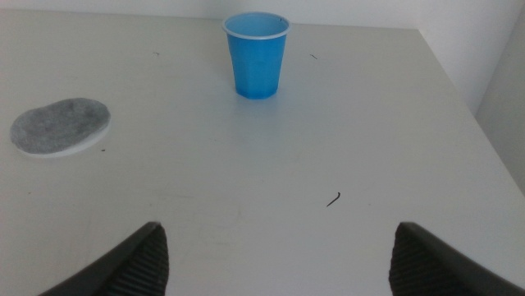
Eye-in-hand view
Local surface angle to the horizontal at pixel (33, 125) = 1 degree
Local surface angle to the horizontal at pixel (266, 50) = 78 degrees
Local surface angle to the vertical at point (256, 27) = 38 degrees
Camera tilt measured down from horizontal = 40 degrees
